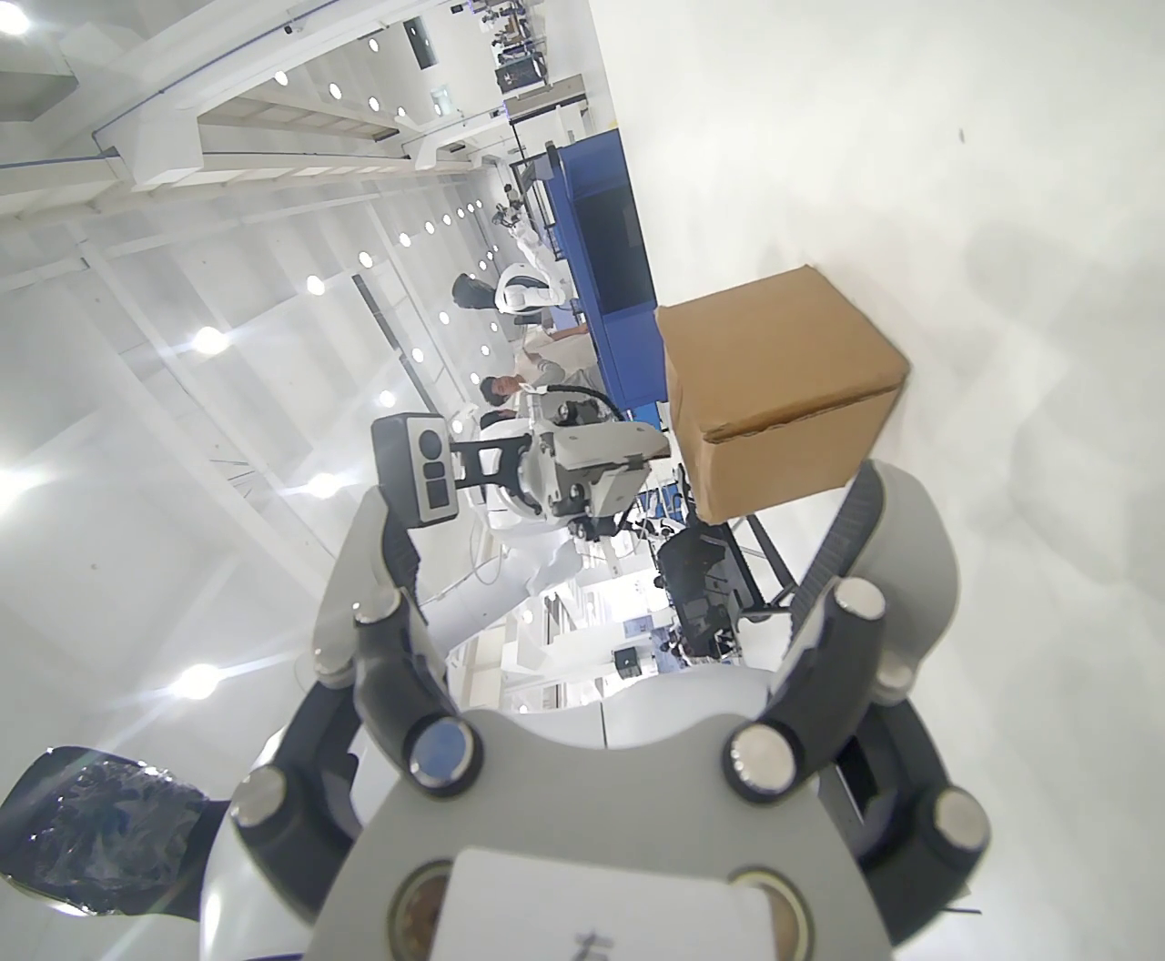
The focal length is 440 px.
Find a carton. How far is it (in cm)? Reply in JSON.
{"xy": [773, 382], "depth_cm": 17.0}
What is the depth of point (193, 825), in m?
0.431
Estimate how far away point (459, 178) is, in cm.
675.1
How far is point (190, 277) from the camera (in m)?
3.835
